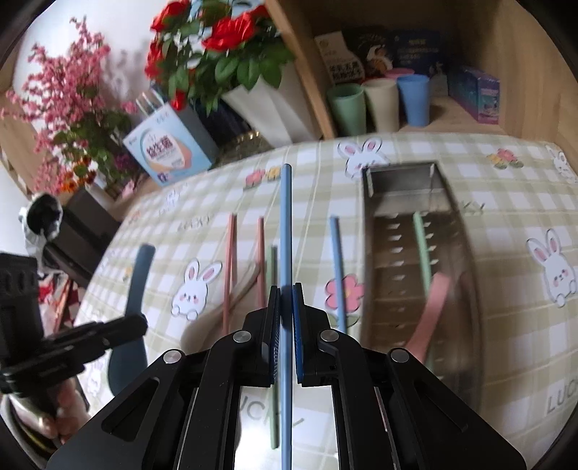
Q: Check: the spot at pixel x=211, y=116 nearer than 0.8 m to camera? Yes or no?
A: Yes
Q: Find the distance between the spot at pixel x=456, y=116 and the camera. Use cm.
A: 34.1
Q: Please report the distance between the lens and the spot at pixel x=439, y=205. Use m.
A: 0.215
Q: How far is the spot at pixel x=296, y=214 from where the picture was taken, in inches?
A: 11.7
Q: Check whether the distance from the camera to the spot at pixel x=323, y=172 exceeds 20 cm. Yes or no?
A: Yes
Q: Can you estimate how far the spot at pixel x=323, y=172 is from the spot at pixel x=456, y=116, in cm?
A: 38.1
